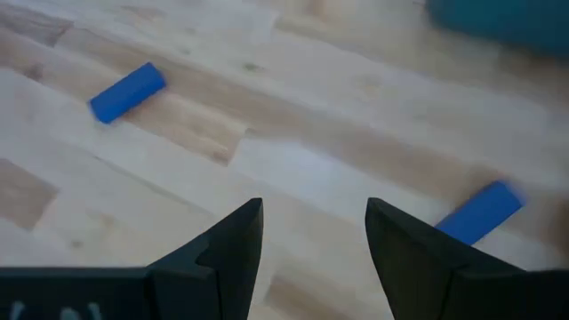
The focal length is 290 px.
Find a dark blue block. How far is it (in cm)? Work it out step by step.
Position in the image: (143, 83)
Edges: (94, 115), (160, 72)
Span in the image = √((160 − 94)² + (115 − 72)²) = 79 px
Real span ≈ 7.7 cm
Depth = focal length × real span / span in the image = 290 × 7.7 / 79 = 28.3 cm
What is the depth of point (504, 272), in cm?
5.6
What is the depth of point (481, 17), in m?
0.246
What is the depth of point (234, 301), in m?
0.070
